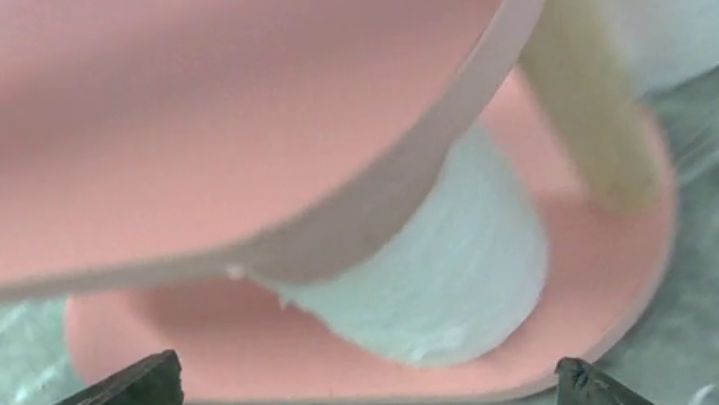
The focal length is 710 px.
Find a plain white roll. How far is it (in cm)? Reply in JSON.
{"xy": [436, 298], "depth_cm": 26.5}
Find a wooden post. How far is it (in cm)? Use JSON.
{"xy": [571, 67], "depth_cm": 22.6}
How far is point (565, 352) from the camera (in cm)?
29.7
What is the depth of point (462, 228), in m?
0.251
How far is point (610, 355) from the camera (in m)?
0.309
